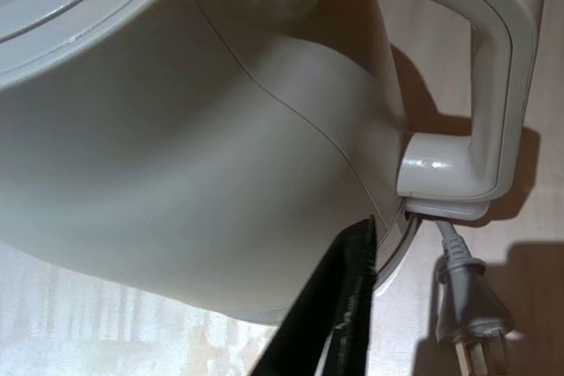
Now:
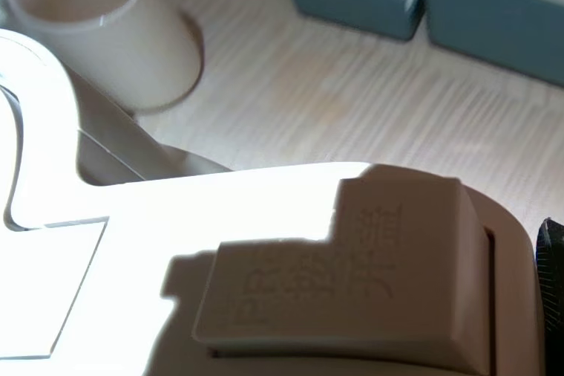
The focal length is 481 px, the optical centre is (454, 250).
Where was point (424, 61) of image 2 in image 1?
out of view
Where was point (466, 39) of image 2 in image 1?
out of view
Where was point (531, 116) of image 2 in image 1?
out of view
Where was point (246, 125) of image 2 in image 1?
out of view
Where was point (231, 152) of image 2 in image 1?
out of view
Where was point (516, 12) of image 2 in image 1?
out of view
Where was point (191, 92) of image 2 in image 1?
out of view
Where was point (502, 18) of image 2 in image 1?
out of view
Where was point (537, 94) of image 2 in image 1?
out of view
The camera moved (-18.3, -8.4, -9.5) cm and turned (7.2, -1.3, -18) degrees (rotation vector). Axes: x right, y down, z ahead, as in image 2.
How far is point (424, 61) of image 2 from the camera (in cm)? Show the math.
Match in image 1: out of view, so can't triangulate
Estimated depth ≈ 43.0 cm
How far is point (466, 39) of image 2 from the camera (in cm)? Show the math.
Match in image 1: out of view, so can't triangulate
Estimated depth ≈ 40.9 cm
